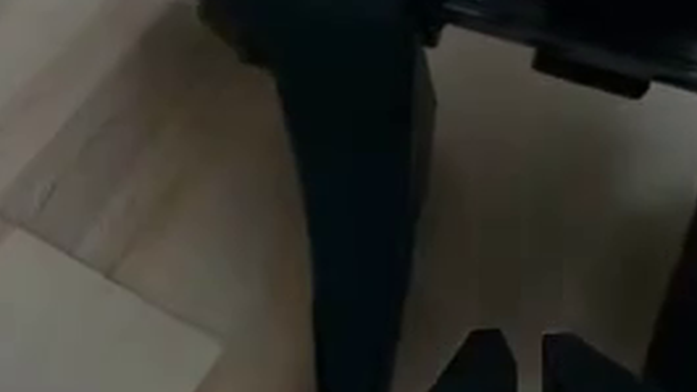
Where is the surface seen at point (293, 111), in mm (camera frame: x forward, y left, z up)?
(122, 7, 12)

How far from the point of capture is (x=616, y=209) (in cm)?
16.2

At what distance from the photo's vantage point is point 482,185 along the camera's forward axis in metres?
0.163

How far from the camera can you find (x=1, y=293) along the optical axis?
0.486 feet

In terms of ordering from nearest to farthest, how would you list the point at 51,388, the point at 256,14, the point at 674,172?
the point at 256,14 → the point at 51,388 → the point at 674,172

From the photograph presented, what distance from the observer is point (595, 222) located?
16.1 cm

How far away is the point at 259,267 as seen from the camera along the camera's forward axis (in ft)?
0.501

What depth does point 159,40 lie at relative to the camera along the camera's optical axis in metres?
0.171

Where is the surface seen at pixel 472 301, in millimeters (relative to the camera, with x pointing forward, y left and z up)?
(152, -23, -19)

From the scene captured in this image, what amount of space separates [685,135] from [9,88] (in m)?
0.130

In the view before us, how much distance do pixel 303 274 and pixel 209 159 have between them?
2.8 centimetres

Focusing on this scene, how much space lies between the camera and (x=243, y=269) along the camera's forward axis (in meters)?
0.152

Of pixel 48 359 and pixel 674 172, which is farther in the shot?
pixel 674 172

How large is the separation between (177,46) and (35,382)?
0.067 m

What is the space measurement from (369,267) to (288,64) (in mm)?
31

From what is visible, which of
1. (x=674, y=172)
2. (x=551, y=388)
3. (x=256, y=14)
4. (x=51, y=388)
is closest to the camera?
(x=551, y=388)

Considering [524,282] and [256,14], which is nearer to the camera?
[256,14]

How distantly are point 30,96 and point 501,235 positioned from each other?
0.089 m

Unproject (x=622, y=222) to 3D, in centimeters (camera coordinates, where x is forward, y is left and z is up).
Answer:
(16.1, -5.4, -0.5)

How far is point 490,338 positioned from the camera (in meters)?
0.103

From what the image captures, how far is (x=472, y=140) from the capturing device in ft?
0.547

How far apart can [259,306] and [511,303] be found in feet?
0.146

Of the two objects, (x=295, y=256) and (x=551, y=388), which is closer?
(x=551, y=388)
